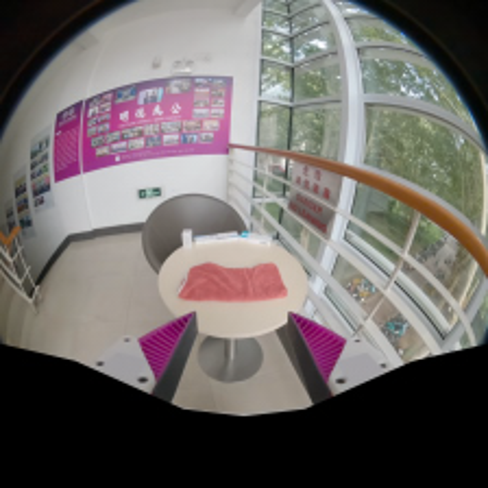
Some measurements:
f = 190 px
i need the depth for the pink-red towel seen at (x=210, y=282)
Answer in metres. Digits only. 0.667
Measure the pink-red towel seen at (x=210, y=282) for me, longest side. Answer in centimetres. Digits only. 35.8
